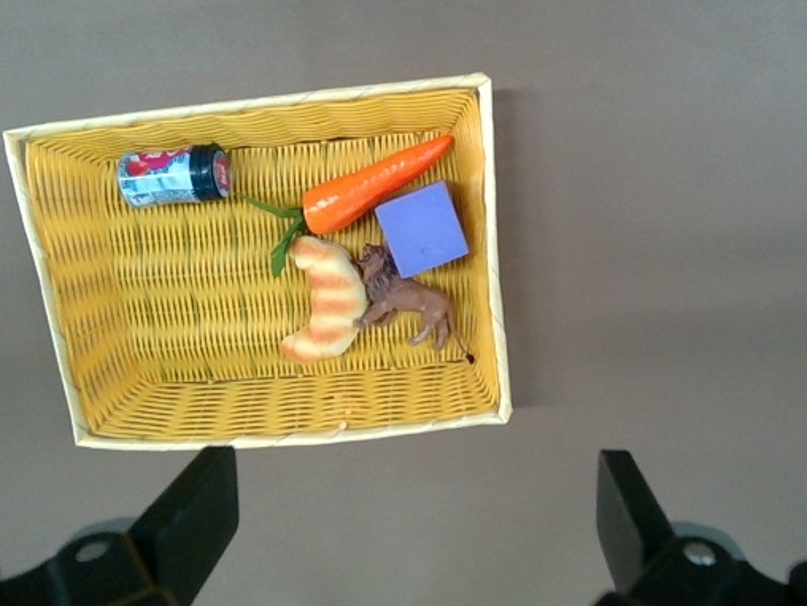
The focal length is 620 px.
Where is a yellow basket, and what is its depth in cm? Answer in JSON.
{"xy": [256, 388], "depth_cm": 57.7}
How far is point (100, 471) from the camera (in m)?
0.611
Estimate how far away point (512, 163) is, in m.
0.551
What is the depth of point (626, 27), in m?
0.529
